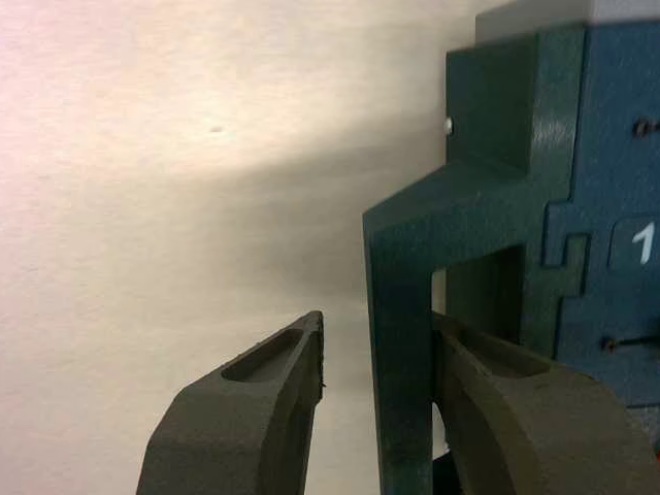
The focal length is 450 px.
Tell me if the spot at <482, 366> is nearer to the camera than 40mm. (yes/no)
no
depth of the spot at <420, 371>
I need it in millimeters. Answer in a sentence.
Judging by eye, the spot at <420, 371> is 111mm from the camera.
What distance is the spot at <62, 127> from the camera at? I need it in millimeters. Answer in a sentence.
The distance from the camera to the spot at <62, 127> comes out to 182mm.
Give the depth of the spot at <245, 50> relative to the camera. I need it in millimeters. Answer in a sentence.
Measured from the camera, the spot at <245, 50> is 173mm away.
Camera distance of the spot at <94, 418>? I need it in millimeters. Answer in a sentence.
The spot at <94, 418> appears at a camera distance of 231mm.
